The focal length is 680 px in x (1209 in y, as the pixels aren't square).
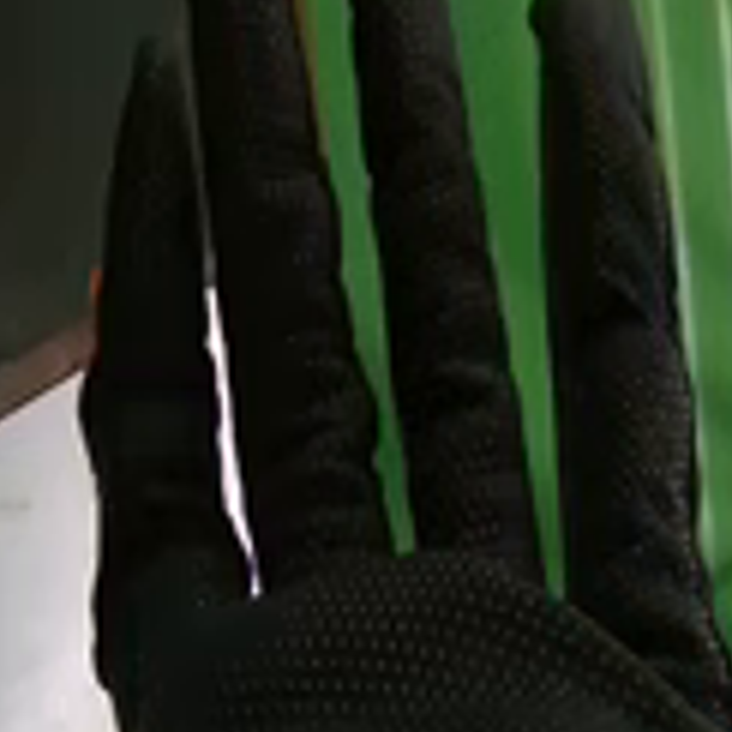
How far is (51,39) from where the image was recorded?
0.206 m

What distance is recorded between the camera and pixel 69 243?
0.206m

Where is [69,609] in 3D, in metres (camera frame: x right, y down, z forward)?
(-0.082, 0.037, 0.196)

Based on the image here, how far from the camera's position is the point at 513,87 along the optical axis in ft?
4.006

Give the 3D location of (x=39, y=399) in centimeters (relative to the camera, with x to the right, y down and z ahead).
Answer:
(-8.9, 0.5, 19.2)

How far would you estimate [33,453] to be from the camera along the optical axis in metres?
0.188

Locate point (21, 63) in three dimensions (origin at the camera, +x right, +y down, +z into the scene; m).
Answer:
(-0.097, -0.049, 0.194)

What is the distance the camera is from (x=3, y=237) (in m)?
0.182

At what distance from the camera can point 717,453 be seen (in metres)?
1.238

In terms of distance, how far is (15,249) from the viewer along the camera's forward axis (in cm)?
18.6

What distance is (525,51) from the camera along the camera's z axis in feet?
3.943

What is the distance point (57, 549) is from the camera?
0.193m
